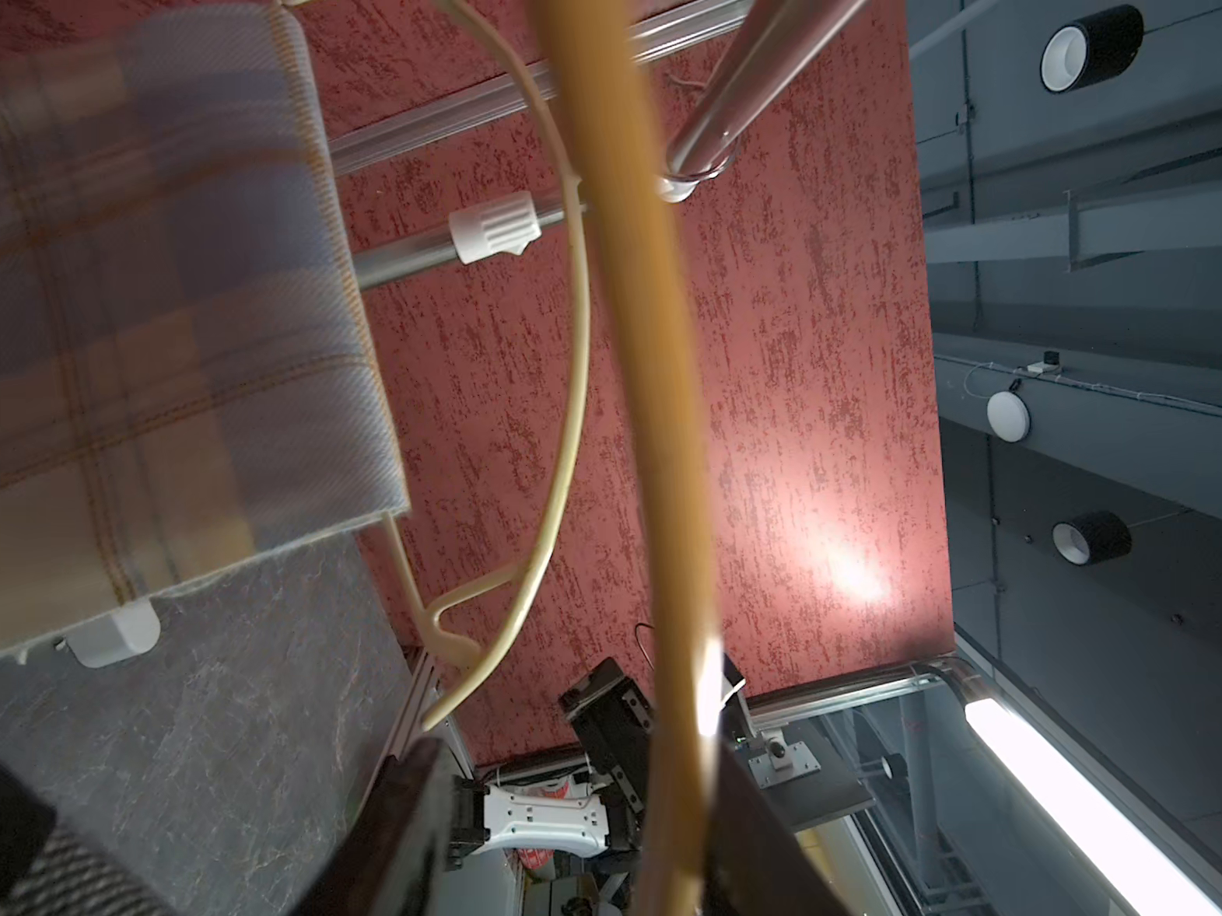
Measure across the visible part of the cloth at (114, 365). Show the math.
Actual span: about 23.1 cm
Opposite edges: (35, 56), (172, 586)
Span in pixels = sqrt((172 - 35)^2 + (586 - 56)^2) = 547 px
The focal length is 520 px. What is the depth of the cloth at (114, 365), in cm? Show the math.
Distance from the camera = focal length * actual span / span in pixels = 520 * 23.1 / 547 = 22.0 cm
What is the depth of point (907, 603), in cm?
92.2
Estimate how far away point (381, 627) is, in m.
0.828
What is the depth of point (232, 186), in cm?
23.6
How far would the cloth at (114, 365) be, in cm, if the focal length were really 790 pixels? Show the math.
Distance from the camera = focal length * actual span / span in pixels = 790 * 23.1 / 547 = 33.4 cm
